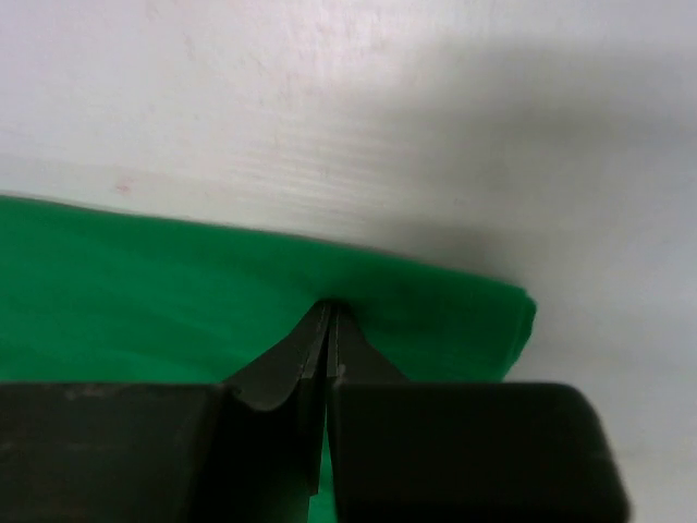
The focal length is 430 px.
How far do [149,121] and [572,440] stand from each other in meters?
0.145

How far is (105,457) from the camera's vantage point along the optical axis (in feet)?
0.102

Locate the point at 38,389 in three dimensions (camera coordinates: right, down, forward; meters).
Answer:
(-0.025, 0.010, 0.035)

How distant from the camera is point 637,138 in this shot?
10.6 centimetres

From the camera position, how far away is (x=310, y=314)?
0.132 m

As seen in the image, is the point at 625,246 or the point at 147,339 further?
the point at 147,339

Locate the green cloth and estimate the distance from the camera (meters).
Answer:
(163, 283), 0.156 meters

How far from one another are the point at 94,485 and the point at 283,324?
0.124 m

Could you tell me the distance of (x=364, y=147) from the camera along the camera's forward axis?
0.124 metres

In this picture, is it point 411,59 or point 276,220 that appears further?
point 276,220

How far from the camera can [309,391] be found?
0.245 feet

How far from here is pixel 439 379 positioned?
5.87 inches

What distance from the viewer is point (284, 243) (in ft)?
0.457

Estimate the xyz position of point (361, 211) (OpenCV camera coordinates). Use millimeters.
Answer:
(4, -18, 134)

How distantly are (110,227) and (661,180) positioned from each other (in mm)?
170

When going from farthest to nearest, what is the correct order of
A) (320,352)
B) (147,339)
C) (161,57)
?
(147,339), (161,57), (320,352)

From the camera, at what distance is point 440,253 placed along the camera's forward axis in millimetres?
134

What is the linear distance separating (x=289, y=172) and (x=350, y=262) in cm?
3.4
